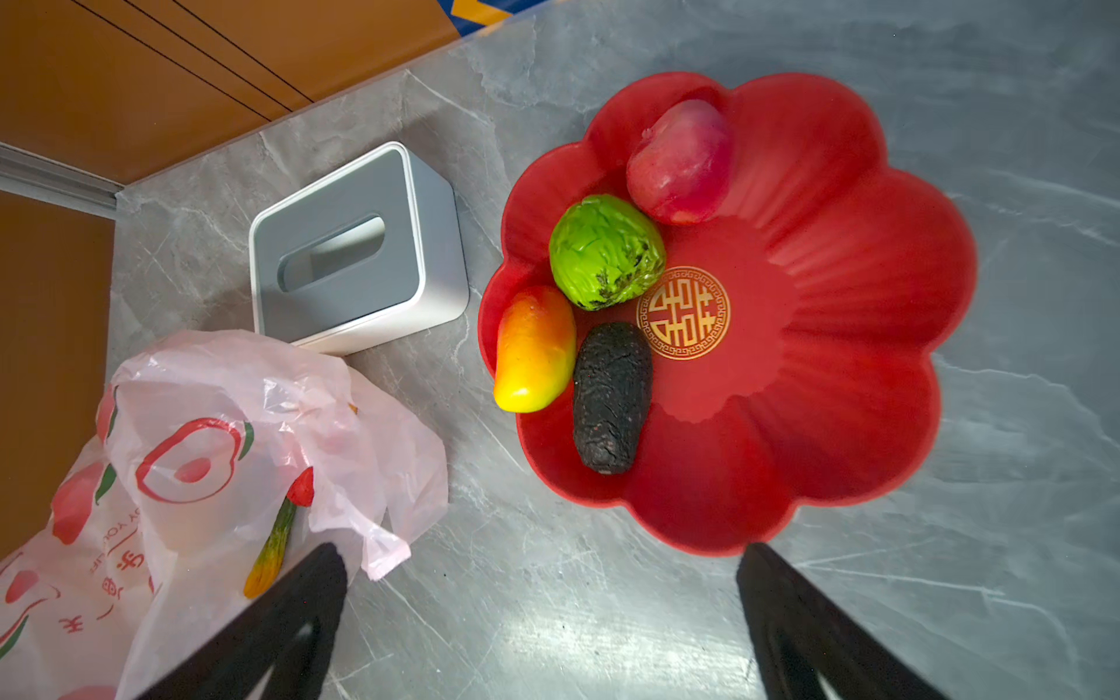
Give an estimate of the distance between the dark green fruit near (612, 377) and the red dish near (799, 312). In mm, please. A rough figure will do.
=> About 122 millimeters
With the gripper opened to 60 millimeters, will the dark green fruit near (612, 377) fit between the fingers?
=> Yes
